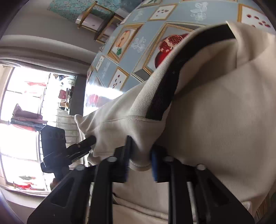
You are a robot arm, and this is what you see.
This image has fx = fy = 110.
Looking at this photo, what's the depth of the spot at (97, 82)? (Unit: m) Digits only.
Answer: 0.303
What's the z-distance of the garment at (215, 120) from the camera? (Unit: m) Digits only.
Answer: 0.072
Between the spot at (97, 82) and the spot at (118, 169), what's the distance? (Unit: m) Digits only.
Answer: 0.296
